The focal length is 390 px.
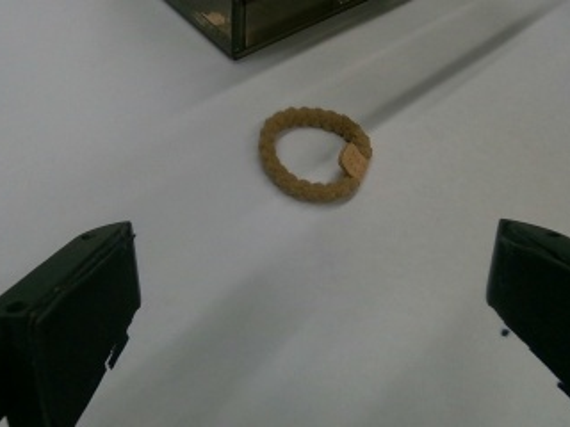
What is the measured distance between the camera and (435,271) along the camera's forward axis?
6.63 inches

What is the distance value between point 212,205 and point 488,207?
13.2cm

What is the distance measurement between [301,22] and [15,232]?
19.6 cm

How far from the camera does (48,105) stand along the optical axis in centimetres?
18.9

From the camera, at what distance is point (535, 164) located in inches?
8.23

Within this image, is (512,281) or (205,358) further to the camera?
(205,358)

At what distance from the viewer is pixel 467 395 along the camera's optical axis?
143mm

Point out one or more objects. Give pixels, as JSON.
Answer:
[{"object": "tan braided bracelet", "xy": [316, 153]}]

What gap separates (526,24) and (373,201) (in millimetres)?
211

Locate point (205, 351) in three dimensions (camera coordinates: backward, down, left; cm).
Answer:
(-14.0, 5.0, 2.9)

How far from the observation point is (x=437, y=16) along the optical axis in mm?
274

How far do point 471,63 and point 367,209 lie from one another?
142mm

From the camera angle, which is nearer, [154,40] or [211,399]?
[211,399]

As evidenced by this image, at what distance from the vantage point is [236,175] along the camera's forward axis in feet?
0.596

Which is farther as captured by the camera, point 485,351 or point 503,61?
point 503,61

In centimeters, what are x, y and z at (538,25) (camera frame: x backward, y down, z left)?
(-28.3, -13.6, -18.3)

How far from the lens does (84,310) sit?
68 millimetres

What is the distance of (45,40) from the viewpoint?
213 millimetres
